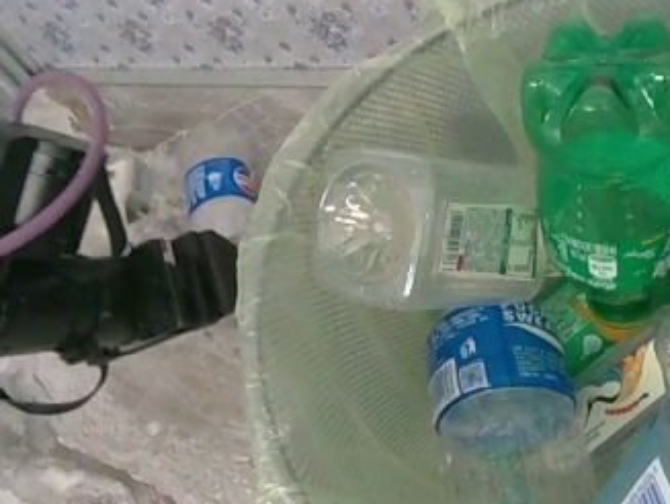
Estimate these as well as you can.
Input: In this picture, how far from the camera is the surface at (337, 494)? (Unit: millimetres)
Output: 258
Input: In this picture, how far from the camera is the green plastic bottle near (601, 187)? (Unit: millimetres)
Output: 290
Input: In this picture, how far from the camera is the surface at (572, 117)? (Unit: millimetres)
Output: 271
Input: In this picture, how far from the camera is the surface at (7, 230)? (Unit: millimetres)
Output: 411
Input: In this picture, how far from the camera is the surface at (480, 291)? (Unit: millimetres)
Output: 311
Input: In this picture, how far from the camera is the surface at (300, 148)? (Unit: millimetres)
Output: 311
Input: How far away does the surface at (103, 410) sit from the point where this was shot? (Unit: millimetres)
Output: 644
